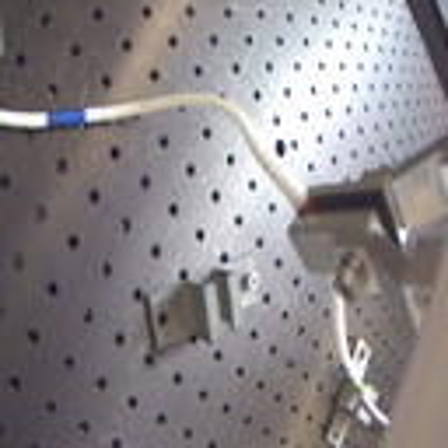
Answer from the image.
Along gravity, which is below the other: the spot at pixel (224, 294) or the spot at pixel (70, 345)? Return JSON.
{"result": "spot at pixel (70, 345)"}
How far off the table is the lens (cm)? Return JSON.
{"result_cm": 22.3}
